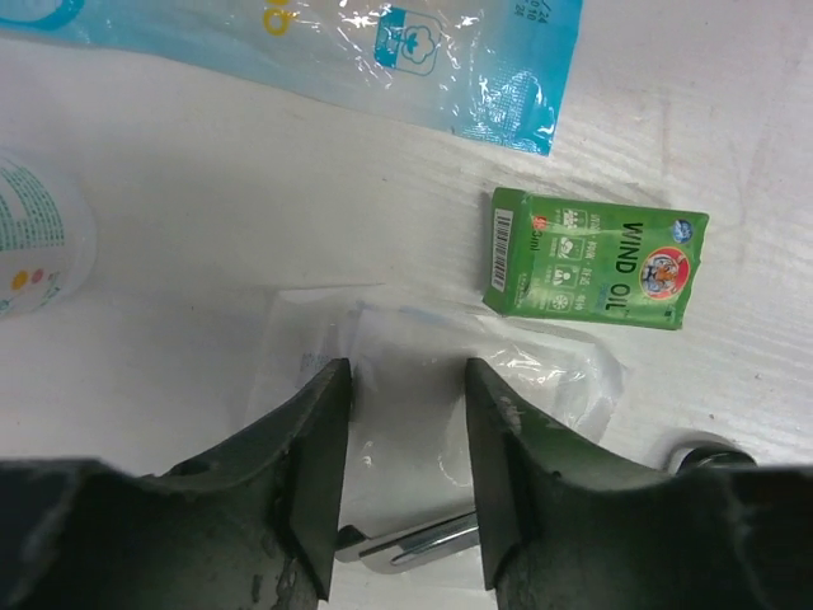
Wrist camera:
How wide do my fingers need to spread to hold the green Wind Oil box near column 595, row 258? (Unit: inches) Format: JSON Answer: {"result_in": 1.3}
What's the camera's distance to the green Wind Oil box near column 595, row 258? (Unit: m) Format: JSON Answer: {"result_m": 0.134}
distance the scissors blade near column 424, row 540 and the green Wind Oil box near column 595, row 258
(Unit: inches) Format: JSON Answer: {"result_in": 4.2}
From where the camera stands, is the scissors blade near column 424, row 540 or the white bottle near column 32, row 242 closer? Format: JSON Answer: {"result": "white bottle"}
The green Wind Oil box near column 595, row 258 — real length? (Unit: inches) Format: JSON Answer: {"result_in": 2.3}
